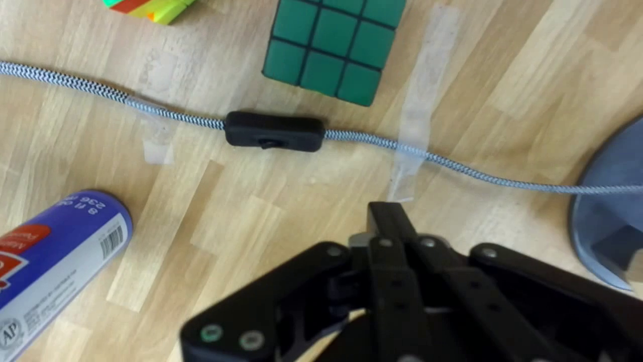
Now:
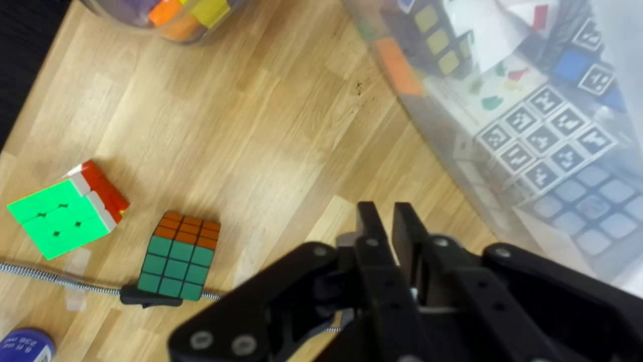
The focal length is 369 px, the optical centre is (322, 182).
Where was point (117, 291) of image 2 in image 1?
[220, 123]
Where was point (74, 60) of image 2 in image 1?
out of view
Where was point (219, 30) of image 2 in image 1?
out of view
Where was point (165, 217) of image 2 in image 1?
out of view
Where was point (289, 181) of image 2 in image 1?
out of view
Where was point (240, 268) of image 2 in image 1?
[413, 90]
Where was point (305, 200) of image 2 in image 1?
out of view
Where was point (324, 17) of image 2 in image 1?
out of view
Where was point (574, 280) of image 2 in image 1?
on the gripper
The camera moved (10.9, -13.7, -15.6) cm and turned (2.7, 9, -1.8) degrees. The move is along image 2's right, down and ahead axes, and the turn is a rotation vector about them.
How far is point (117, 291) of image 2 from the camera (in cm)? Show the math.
Same point in image 1: (220, 123)
Lens distortion: small
With the camera's turn undone = (220, 123) rotated by (-2.7, -9, 1.8) degrees = (157, 134)
Parallax in y = 134 - 291 = -157 px
Pixels from centre = 134 - 182 = -48 px
Depth = (focal length * move down - pixels from centre * move ahead) / parallax = (369 * (-13.7) - (-48) * (-15.6)) / (-157) = (-5055.3 - 748.8) / (-157) = -5804.1 / (-157) = 37.0 cm
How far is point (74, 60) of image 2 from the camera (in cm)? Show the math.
Same point in image 1: out of view, so can't triangulate
Estimated depth ~ 31.5 cm
